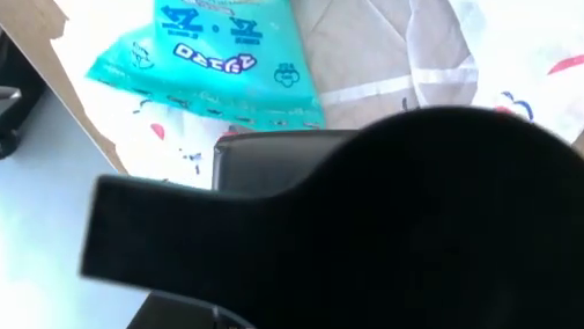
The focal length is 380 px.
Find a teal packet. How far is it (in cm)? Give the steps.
Pixel: (213, 61)
Edge pixels: (104, 52), (302, 52)
Size in pixels = 302 - 104 = 198 px
Real size: about 11.3 cm
Depth = focal length * real size / size in pixels = 380 * 11.3 / 198 = 21.7 cm
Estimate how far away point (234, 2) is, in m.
0.23
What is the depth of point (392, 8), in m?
0.24
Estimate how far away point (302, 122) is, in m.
0.24
